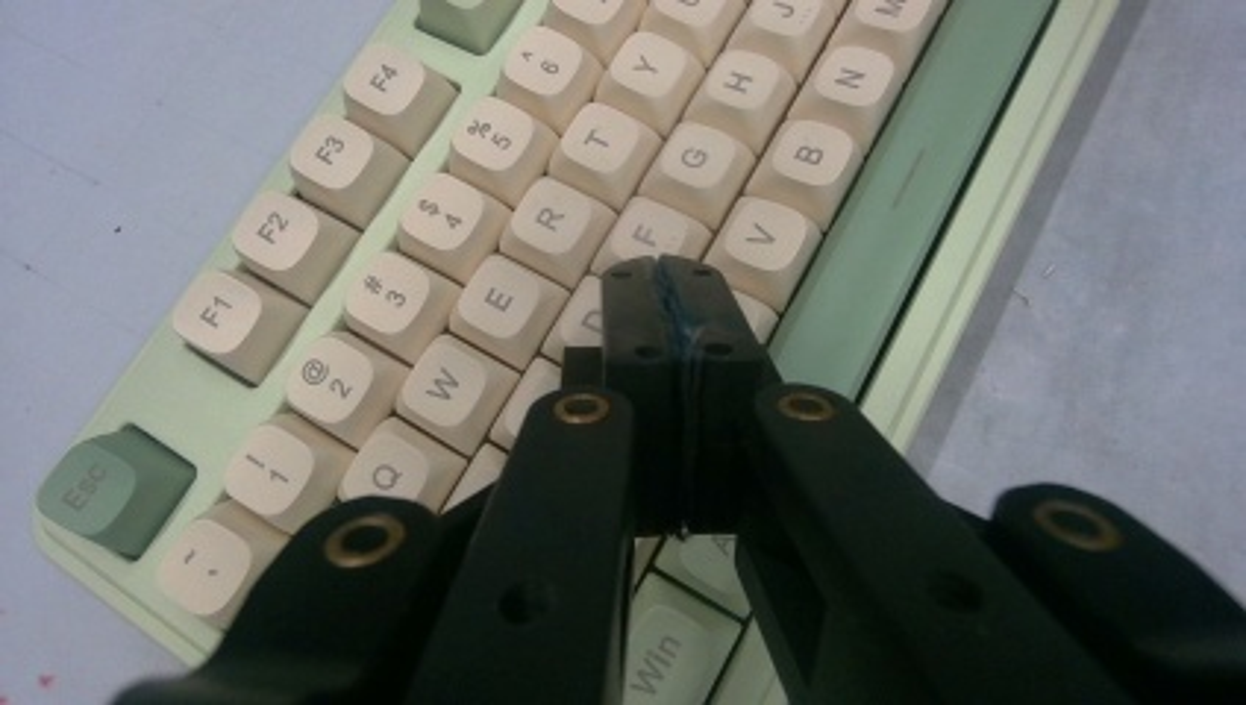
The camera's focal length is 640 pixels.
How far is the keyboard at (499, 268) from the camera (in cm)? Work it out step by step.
Physical size ≈ 20.2 cm
Edges: (115, 387), (1072, 93)
Size in pixels = sqrt((1072 - 115)^2 + (387 - 93)^2) = 1001 px
Depth = focal length * physical size / size in pixels = 640 * 20.2 / 1001 = 12.9 cm
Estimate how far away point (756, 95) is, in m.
0.125
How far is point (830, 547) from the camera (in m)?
0.059
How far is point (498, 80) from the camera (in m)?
0.130
